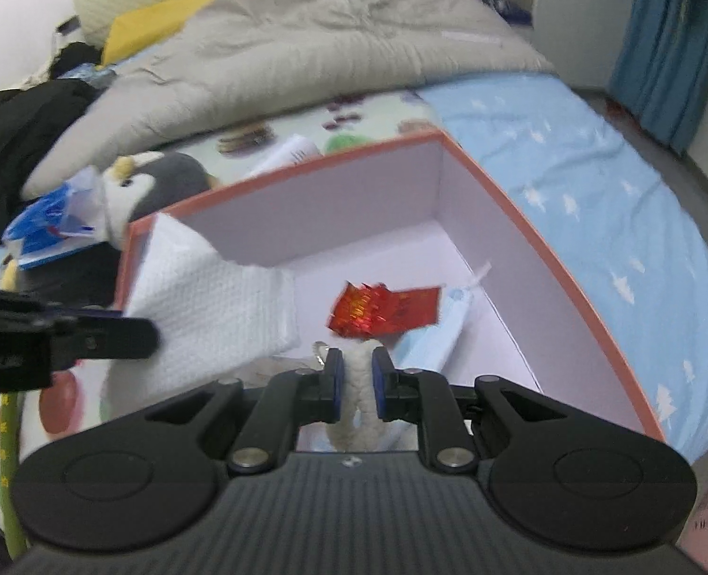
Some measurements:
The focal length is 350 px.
What is the true 3D distance from point (384,320) to point (373,303), in centimeters?
Answer: ~2.0 cm.
What's the distance to point (217,258) from the camera position, in centimeters?
Answer: ~17.9 cm.
camera to point (504,15) longer than camera to point (251,219)? (yes/no)
Answer: Yes.
Which one's further back, point (205,50) or point (373,303)?
Answer: Point (205,50).
